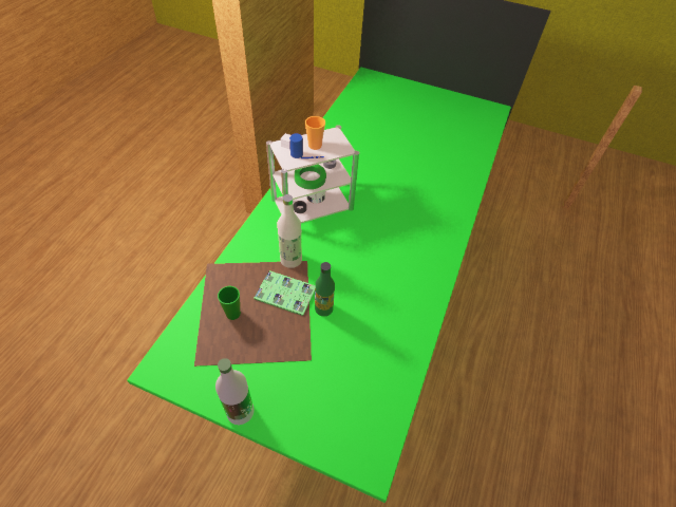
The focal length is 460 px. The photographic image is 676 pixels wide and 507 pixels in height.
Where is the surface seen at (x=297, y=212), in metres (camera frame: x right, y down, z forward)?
(-0.153, -0.153, 1.750)

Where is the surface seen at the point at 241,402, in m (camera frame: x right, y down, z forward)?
(-0.242, 0.374, 1.161)

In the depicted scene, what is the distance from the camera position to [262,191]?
2534 millimetres

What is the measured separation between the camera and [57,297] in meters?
2.31

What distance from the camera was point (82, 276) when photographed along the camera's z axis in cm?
238.9

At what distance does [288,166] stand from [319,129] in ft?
0.51

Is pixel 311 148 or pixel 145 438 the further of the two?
pixel 145 438

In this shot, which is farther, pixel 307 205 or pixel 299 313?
pixel 307 205

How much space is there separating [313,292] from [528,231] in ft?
5.61

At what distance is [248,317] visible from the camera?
1472mm

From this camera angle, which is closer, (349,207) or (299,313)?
(299,313)

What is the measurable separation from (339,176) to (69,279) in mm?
1594

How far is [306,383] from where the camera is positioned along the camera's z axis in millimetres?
1347

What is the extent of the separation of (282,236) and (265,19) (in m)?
1.06

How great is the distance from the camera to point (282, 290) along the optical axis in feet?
5.01

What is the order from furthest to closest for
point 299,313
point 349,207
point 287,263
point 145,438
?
point 145,438
point 349,207
point 287,263
point 299,313

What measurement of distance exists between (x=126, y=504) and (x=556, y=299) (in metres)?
2.18

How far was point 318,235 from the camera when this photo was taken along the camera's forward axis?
170.1 cm

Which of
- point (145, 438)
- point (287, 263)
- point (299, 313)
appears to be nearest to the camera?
point (299, 313)

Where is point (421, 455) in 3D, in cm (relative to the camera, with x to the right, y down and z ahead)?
(34.7, 83.6, 191.7)

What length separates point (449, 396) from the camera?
2.08 metres

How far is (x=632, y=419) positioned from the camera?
2050 millimetres

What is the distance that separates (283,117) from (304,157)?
1.03 meters
